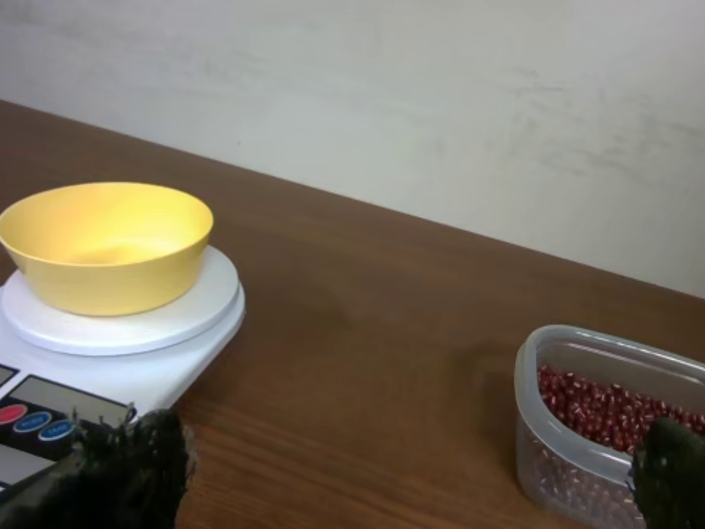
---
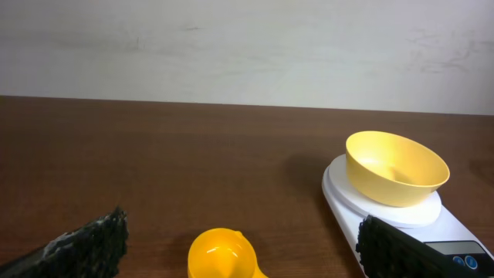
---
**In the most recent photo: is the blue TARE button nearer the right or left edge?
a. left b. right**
b

